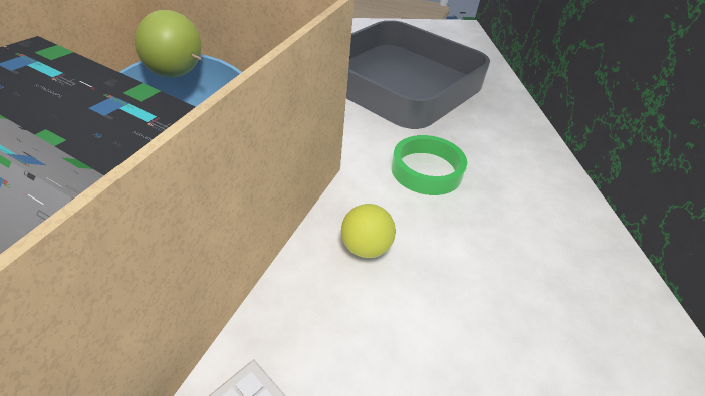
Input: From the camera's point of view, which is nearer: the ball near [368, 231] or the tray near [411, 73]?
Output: The ball
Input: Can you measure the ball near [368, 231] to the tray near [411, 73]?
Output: 426 millimeters
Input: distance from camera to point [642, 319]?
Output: 449 millimeters
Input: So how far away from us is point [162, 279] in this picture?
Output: 281 millimeters
